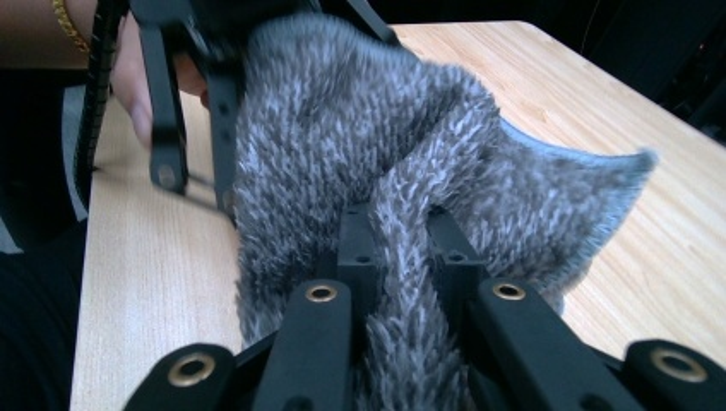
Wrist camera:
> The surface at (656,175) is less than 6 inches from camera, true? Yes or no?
No.
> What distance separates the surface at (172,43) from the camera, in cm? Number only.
13.1
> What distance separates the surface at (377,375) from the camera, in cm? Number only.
7.0
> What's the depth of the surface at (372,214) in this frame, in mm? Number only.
91
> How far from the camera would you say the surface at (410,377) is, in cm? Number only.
6.9
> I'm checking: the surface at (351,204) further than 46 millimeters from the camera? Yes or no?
Yes.
